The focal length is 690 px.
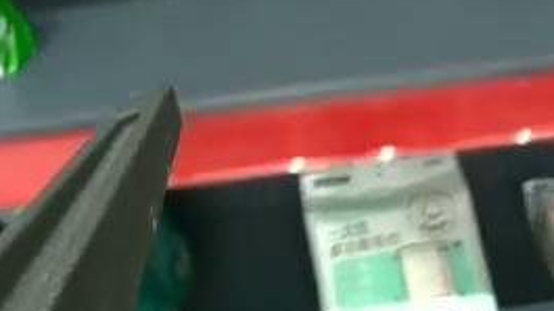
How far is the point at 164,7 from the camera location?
0.51m

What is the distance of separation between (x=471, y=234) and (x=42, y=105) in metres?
0.45

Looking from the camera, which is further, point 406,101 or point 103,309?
point 406,101

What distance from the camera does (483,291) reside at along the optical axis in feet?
2.26

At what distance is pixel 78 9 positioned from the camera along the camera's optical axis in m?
0.53

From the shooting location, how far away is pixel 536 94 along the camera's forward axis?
0.39 metres

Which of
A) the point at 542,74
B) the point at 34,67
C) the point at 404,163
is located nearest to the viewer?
the point at 542,74

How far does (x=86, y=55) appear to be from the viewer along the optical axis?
48.0 centimetres

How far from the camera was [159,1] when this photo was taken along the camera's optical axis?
1.694ft

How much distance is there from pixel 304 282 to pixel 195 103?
0.47m

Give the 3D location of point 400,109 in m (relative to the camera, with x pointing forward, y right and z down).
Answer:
(0.401, 0.073, -0.027)

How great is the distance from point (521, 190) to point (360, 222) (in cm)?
24.2

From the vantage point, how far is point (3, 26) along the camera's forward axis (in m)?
0.47

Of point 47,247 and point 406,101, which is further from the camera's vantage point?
point 406,101

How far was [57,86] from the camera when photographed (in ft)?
1.50

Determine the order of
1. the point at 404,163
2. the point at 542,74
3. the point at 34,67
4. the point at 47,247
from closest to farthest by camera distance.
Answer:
the point at 47,247, the point at 542,74, the point at 34,67, the point at 404,163

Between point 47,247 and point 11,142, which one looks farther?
point 11,142

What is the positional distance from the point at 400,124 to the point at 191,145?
0.12 meters

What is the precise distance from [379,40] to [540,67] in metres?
0.10

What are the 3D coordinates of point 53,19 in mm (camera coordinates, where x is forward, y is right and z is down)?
(523, -155, -97)

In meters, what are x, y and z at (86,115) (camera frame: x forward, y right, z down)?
(0.427, -0.108, -0.024)

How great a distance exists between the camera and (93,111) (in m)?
0.43

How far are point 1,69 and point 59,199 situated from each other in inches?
15.50
